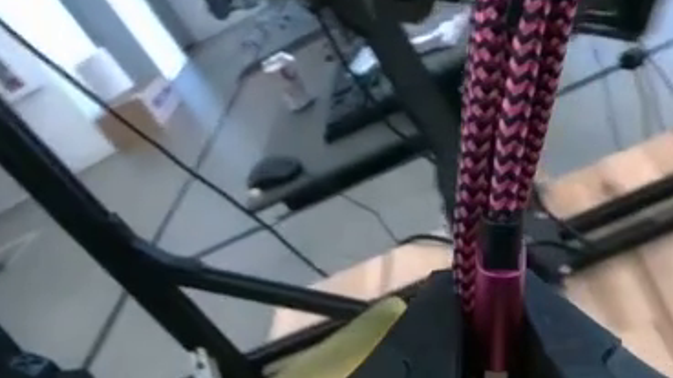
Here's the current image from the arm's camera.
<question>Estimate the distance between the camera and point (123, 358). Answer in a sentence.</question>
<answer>I'd estimate 283 cm.</answer>
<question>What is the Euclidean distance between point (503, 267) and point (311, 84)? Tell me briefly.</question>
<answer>Close to 138 cm.</answer>
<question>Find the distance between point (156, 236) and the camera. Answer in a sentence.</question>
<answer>I'd say 382 cm.</answer>
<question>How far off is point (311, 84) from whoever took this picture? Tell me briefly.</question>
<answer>Close to 144 cm.</answer>
